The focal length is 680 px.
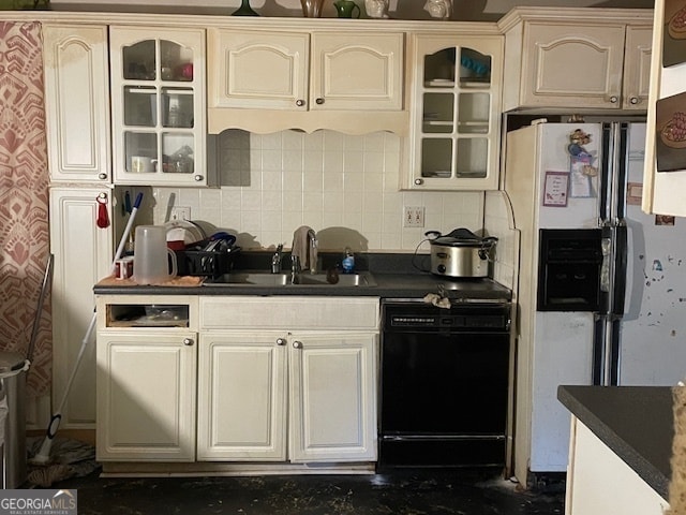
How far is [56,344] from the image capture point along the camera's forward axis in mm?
3230

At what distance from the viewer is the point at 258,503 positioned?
280 centimetres

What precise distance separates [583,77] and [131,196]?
2226 mm

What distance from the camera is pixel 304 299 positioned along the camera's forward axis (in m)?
2.98

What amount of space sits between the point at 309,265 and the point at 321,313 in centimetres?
48

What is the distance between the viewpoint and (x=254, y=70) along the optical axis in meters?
3.11

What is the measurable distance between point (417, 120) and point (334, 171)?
0.57 m

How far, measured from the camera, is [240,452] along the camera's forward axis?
300cm

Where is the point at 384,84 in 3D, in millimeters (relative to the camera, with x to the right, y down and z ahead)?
(191, -802, 3146)

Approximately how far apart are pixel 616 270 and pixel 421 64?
1.26 metres

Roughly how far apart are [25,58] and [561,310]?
103 inches

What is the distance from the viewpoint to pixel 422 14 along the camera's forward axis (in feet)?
11.3

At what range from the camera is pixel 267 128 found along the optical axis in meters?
3.15

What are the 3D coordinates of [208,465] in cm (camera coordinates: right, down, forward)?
(-61, 94, 306)

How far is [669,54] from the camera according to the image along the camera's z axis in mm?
1118

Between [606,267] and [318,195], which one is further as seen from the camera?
[318,195]

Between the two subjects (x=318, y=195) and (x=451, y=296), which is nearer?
(x=451, y=296)

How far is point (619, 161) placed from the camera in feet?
9.07

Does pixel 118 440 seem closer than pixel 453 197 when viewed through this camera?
Yes

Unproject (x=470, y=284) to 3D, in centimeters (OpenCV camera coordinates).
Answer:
(59, 13, 317)

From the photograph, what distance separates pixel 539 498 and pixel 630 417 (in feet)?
5.73
